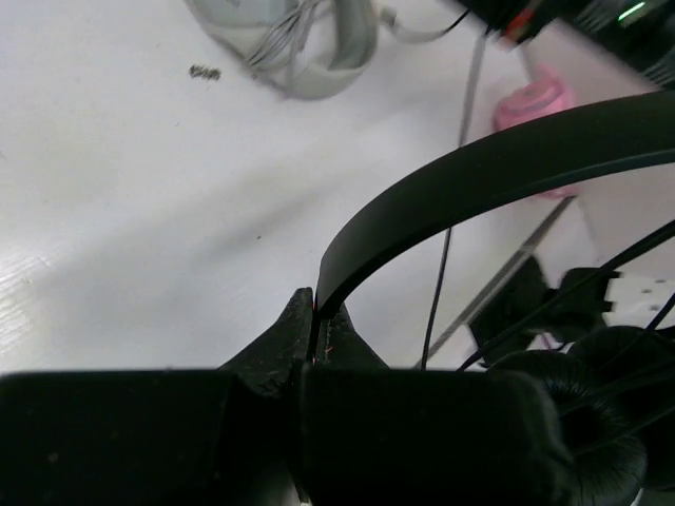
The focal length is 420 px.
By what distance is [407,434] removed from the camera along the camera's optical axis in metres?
0.032

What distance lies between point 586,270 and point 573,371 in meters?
0.390

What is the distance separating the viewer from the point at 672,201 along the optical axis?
657mm

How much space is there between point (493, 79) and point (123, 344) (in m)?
0.627

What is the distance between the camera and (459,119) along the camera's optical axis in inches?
23.13

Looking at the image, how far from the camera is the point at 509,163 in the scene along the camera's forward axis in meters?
0.092

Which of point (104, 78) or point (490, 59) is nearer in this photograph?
point (104, 78)

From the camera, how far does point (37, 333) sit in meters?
0.290

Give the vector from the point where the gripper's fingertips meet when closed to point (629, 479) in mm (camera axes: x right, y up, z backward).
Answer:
(121, -71, -13)

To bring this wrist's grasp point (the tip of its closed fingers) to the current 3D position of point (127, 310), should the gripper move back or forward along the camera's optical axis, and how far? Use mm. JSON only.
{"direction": "forward", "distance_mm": 175}

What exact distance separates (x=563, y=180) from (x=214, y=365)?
13.21 inches

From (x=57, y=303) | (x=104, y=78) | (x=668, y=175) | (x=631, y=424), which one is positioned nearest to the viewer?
(x=631, y=424)

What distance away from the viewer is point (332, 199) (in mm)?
449

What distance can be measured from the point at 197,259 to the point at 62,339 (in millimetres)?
115

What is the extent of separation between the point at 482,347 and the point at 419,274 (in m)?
0.131

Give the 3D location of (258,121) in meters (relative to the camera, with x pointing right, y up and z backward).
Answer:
(-0.077, 0.132, -0.405)

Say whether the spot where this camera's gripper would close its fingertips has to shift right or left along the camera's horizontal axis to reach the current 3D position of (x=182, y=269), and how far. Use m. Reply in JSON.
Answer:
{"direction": "left", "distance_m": 0.126}

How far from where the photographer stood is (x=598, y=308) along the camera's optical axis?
46.8 cm

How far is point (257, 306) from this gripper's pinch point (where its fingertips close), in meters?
0.251

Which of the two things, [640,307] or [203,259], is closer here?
[203,259]

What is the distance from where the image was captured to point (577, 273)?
0.516 m

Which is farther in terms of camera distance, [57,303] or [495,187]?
[57,303]

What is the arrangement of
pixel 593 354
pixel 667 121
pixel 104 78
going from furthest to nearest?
pixel 104 78 > pixel 593 354 > pixel 667 121

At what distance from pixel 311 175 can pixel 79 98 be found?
212mm

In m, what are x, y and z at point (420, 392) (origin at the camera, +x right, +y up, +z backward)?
(0.007, -0.011, -0.034)

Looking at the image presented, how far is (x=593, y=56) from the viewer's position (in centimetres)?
63.6

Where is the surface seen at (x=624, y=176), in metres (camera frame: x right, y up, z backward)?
(0.482, 0.135, -0.688)
